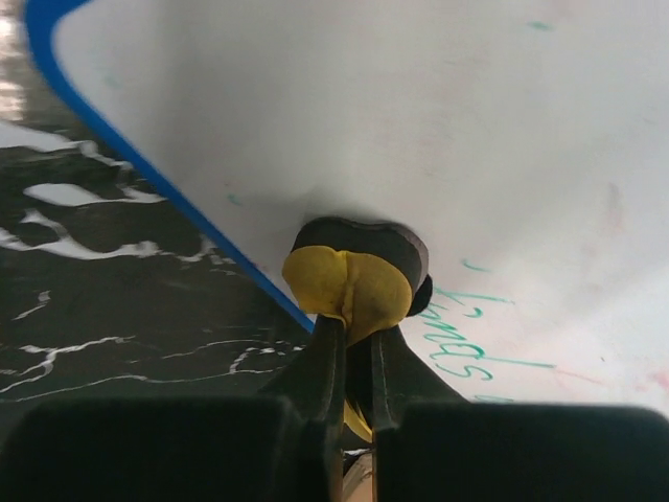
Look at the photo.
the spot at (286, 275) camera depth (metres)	0.119
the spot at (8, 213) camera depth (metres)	0.125
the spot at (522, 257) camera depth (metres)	0.126
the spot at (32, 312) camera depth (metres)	0.146
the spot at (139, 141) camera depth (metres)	0.122
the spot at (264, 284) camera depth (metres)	0.164
